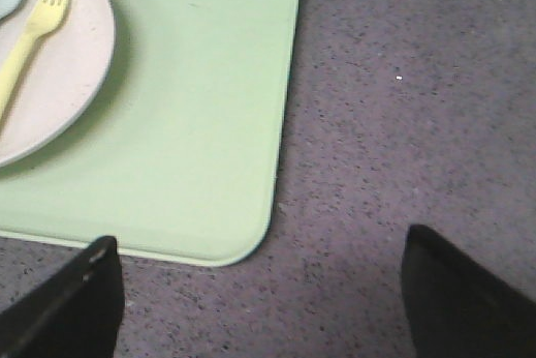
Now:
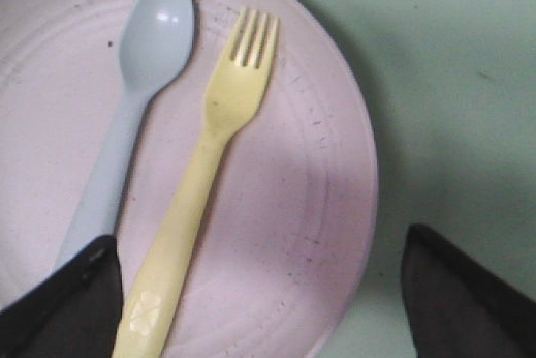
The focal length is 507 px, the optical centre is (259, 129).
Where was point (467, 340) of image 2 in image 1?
on the gripper
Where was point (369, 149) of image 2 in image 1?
[112, 25]
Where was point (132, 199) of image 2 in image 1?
out of view
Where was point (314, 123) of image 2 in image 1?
[91, 30]
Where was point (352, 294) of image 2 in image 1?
[98, 91]
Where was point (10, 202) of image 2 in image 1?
out of view
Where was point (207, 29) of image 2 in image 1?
out of view
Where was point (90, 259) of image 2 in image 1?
on the gripper
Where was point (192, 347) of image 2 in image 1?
[7, 146]
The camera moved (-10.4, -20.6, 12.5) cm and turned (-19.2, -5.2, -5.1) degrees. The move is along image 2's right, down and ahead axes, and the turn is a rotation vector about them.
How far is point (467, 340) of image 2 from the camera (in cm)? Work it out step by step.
In image 1: it moves with the camera, so can't triangulate
Estimated depth: about 8.5 cm
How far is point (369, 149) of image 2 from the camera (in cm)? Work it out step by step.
In image 1: (112, 25)
Lens distortion: small
With the camera's turn undone = (112, 25) rotated by (19.2, 5.2, 5.1) degrees = (163, -181)
Disparity in y = -181 - 149 = -330 px
Pixels from centre = -181 - 129 = -310 px
Depth = (focal length * move down - pixels from centre * move ahead) / disparity = (507 * (-20.6) - (-310) * 12.5) / (-330) = (-10444.2 - (-3875)) / (-330) = -6569.2 / (-330) = 19.9 cm
